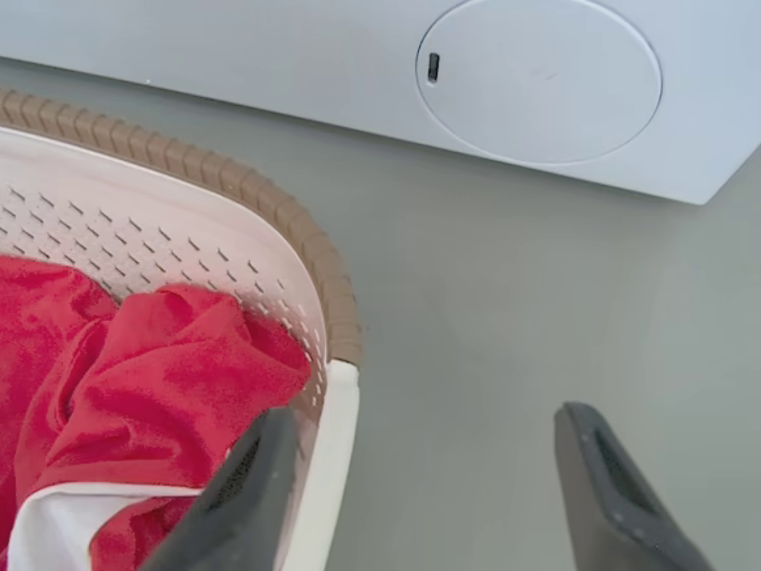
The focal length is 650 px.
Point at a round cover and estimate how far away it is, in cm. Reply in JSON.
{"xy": [538, 76], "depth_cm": 28.3}
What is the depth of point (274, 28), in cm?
29.3
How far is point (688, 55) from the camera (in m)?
0.253
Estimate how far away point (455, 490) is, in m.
0.312
